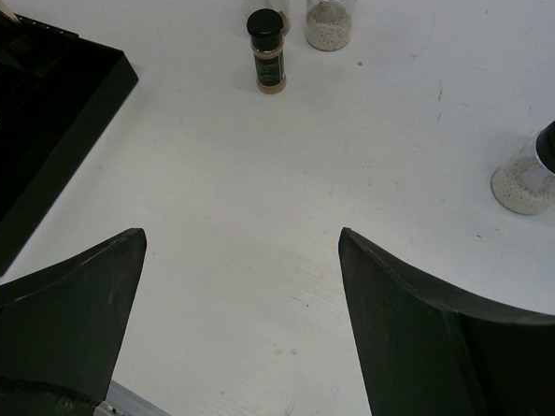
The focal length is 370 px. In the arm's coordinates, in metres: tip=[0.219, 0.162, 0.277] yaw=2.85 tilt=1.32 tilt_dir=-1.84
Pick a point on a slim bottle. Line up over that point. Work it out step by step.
Slim bottle: at (267, 51)
Where the gripper would land: (280, 316)
Offset right in the picture: about -0.001 m
Offset up in the picture: about 0.287 m
Picture right, in the arm's axes = (cos(yaw), sin(yaw)) = (cos(2.85), sin(2.85)) = (-0.958, 0.287)
Picture up, in the arm's axes = (-sin(yaw), cos(yaw)) = (-0.287, -0.958)
Move = offset right * picture right + offset up * picture up = -0.001 * (-0.958, 0.287) + 0.287 * (-0.287, -0.958) = (-0.081, -0.275) m
Goal = tip + move = (0.219, 0.162) + (-0.081, -0.275) = (0.138, -0.113) m
Distance to move = sqrt((-0.081)^2 + (-0.275)^2) = 0.287 m
Already lined up (within 0.02 m)? 0.287 >= 0.02, so no
